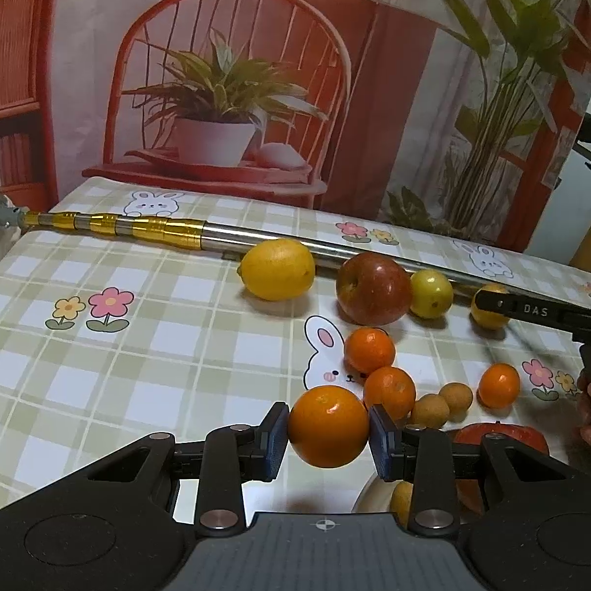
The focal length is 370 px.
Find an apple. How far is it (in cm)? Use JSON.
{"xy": [373, 289], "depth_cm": 28.9}
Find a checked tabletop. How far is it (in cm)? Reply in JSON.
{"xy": [148, 346], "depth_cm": 25.1}
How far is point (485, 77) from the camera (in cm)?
50.5
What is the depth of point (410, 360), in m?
0.305
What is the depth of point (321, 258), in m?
0.354
